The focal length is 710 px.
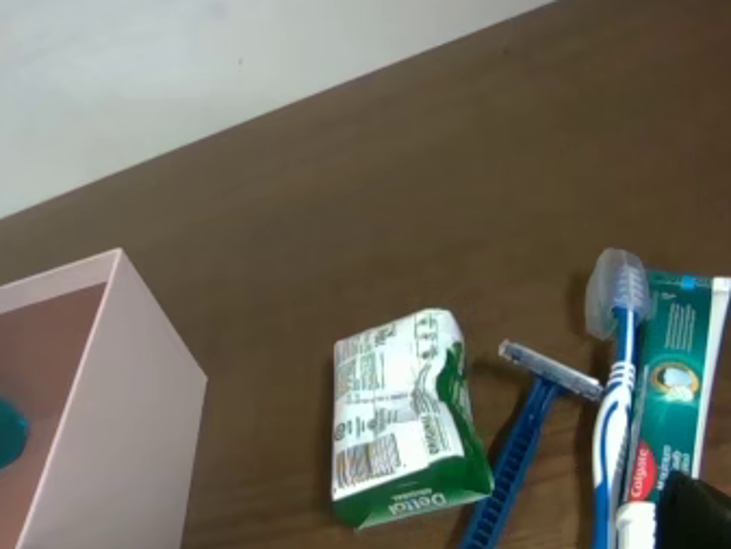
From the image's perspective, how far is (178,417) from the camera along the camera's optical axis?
0.32 m

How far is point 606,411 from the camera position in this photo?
0.27 metres

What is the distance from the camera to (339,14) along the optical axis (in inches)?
22.70

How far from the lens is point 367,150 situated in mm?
502

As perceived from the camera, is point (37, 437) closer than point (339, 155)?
Yes

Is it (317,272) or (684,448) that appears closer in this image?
(684,448)

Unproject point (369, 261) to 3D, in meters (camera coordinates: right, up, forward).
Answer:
(0.001, 0.007, 0.403)

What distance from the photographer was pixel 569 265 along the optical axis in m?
0.35

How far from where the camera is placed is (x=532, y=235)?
379 millimetres

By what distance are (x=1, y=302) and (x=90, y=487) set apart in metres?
0.13

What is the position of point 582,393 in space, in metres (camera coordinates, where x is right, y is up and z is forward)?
(0.081, -0.045, 0.283)

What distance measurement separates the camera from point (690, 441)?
0.810 feet

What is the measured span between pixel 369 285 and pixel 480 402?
0.11 metres

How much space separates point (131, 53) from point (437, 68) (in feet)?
0.83

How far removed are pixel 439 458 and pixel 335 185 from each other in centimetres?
26.6

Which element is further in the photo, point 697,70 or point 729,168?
point 697,70

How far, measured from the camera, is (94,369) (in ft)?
0.86

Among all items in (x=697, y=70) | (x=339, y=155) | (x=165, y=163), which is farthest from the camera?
(x=165, y=163)

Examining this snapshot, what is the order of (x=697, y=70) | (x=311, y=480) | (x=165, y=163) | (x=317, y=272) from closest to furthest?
(x=311, y=480) < (x=317, y=272) < (x=697, y=70) < (x=165, y=163)

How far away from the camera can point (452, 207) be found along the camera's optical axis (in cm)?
41.9

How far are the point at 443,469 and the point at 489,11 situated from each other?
45.0 centimetres

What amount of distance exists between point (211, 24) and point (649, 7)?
32.8 centimetres

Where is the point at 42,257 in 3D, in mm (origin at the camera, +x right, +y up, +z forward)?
(-265, 14, 544)
